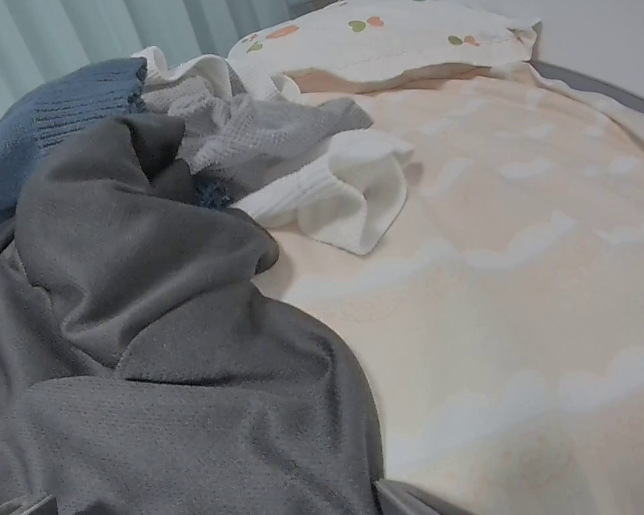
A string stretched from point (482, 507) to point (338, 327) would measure 8.0 centimetres.
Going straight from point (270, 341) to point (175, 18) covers 141.4 centimetres.
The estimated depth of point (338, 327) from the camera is 13.8 centimetres.
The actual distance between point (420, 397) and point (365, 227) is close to 9.6 centimetres.
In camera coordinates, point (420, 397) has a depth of 10.9 centimetres.
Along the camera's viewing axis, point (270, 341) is 11.5 centimetres out.
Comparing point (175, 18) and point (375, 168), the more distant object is point (175, 18).
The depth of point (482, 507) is 7.9 centimetres.
